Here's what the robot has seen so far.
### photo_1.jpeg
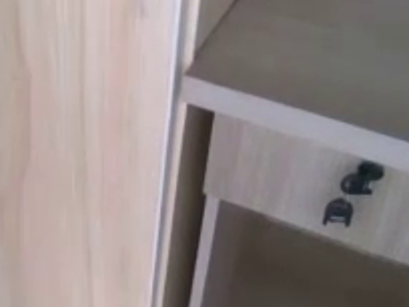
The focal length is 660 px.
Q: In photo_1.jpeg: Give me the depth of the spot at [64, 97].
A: Roughly 60.9 centimetres.
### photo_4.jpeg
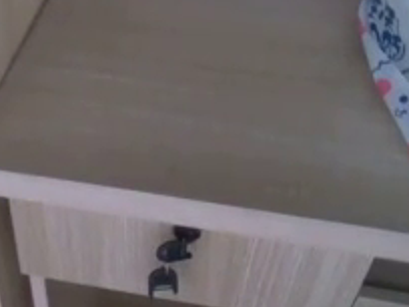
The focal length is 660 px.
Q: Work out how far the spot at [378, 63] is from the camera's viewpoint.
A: Roughly 56.1 centimetres.
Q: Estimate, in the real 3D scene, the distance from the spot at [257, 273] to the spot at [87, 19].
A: Roughly 27.3 centimetres.
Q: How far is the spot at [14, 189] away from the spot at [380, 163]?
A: Roughly 26.8 centimetres.
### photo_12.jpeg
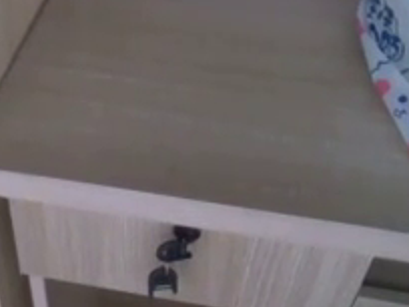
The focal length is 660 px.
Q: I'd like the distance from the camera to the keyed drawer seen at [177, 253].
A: Roughly 48.7 centimetres.
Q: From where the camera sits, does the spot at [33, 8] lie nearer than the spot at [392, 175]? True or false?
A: False.
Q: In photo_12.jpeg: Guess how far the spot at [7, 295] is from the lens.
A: Roughly 59.5 centimetres.
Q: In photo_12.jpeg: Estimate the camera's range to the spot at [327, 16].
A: Roughly 64.2 centimetres.
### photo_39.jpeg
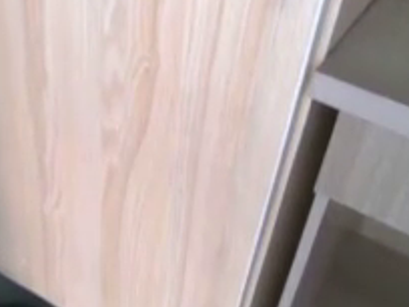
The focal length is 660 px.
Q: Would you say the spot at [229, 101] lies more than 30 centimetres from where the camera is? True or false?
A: True.
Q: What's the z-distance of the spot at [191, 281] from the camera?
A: Roughly 81.9 centimetres.
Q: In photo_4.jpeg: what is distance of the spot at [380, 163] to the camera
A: Roughly 50.7 centimetres.
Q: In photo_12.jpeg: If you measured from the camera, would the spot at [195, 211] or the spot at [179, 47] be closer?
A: The spot at [195, 211].
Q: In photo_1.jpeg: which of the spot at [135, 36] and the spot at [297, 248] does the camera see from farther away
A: The spot at [297, 248].
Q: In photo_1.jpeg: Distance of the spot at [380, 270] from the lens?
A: Roughly 110.7 centimetres.
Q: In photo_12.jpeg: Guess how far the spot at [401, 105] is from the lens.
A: Roughly 53.3 centimetres.
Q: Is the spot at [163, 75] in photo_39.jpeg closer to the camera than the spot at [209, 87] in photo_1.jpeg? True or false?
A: False.
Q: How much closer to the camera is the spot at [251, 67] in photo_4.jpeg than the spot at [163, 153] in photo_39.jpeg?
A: 14.3 centimetres.
